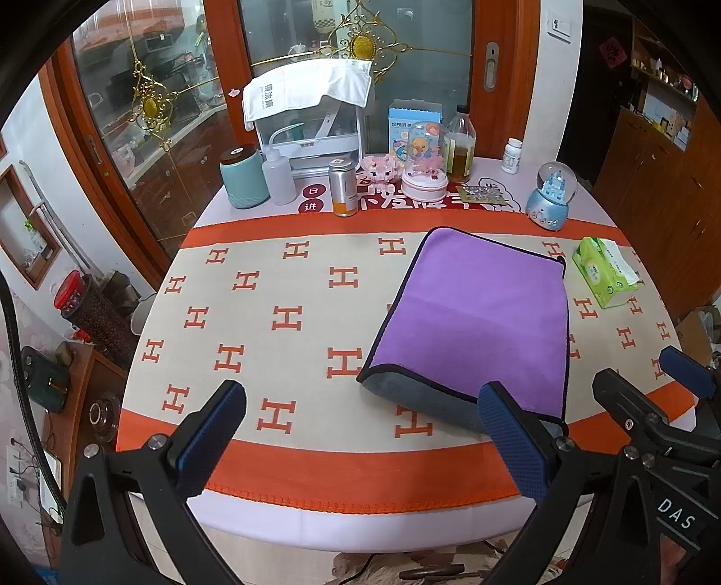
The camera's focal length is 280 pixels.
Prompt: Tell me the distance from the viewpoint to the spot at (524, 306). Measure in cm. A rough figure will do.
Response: Roughly 39 cm from the viewpoint.

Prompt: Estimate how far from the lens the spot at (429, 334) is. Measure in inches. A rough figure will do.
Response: It's 15 in away.

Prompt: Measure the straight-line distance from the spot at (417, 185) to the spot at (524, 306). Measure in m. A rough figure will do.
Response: Roughly 0.33 m in a straight line.

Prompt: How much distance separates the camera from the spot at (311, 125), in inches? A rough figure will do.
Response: Approximately 21 in.

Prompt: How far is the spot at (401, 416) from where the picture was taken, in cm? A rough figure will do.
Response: Its depth is about 32 cm.

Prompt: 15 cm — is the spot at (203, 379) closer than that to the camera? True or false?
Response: false

